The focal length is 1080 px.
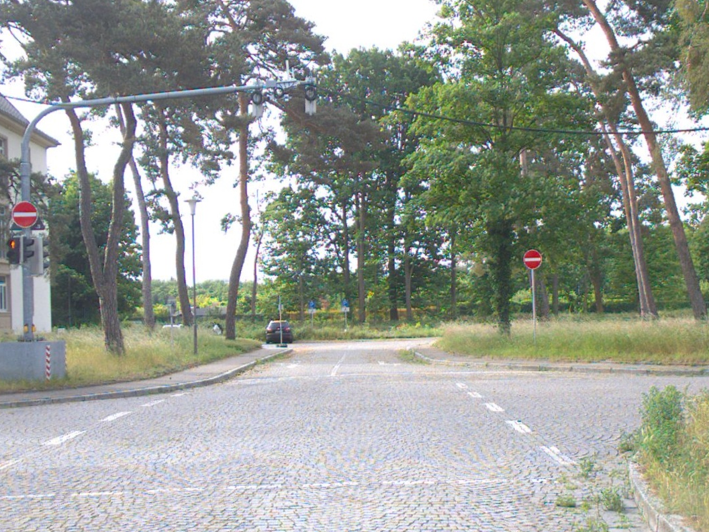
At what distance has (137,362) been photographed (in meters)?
31.4

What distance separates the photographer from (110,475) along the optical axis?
11031 millimetres

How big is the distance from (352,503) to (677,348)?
22.7 meters

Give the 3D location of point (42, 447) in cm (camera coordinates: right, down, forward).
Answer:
(-398, 221, 1392)

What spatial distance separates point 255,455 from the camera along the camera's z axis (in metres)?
12.1

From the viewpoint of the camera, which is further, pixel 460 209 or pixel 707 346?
pixel 460 209

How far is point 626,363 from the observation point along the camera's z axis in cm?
3000

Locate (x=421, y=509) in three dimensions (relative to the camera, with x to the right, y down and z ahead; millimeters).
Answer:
(534, 1837, 8523)

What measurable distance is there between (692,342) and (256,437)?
18.7m

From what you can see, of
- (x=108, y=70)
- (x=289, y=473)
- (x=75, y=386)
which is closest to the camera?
(x=289, y=473)

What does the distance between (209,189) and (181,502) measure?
52.3 metres

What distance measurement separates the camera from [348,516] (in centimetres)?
822

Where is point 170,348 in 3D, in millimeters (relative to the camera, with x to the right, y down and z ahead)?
(-6094, 2605, 36069)

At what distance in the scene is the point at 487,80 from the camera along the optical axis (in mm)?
39967

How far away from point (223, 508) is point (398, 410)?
885 centimetres

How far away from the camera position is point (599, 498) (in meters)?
8.72

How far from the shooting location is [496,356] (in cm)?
3594

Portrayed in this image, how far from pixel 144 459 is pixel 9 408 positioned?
35.6 feet

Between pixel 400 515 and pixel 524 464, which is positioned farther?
pixel 524 464

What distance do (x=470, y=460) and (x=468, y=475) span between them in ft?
3.27

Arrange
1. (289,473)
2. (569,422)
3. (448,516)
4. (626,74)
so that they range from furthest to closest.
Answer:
(626,74), (569,422), (289,473), (448,516)

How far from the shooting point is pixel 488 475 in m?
10.1

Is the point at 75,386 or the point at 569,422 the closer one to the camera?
the point at 569,422
